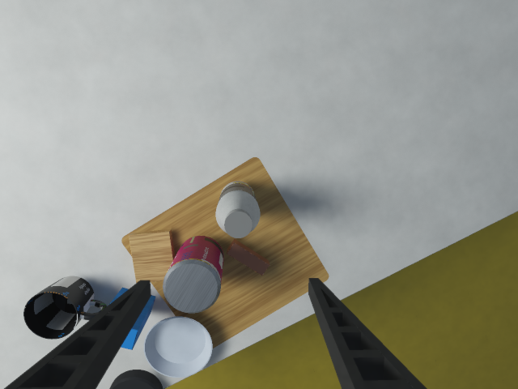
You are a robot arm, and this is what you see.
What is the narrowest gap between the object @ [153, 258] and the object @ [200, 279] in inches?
0.2 in

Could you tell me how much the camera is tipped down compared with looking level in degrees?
80 deg

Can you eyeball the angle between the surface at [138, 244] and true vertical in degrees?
90 deg

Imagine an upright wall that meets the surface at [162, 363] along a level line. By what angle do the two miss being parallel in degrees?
35 deg

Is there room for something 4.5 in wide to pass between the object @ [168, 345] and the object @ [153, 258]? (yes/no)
No

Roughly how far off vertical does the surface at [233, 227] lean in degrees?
90 deg

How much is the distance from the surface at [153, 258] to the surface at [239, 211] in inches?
8.9 in

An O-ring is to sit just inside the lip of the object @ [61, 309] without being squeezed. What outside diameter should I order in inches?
2.8 in

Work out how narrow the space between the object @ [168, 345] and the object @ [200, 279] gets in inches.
2.3 in

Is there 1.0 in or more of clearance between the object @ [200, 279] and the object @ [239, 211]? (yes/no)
Yes

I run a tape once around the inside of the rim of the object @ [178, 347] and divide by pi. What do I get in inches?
4.2 in

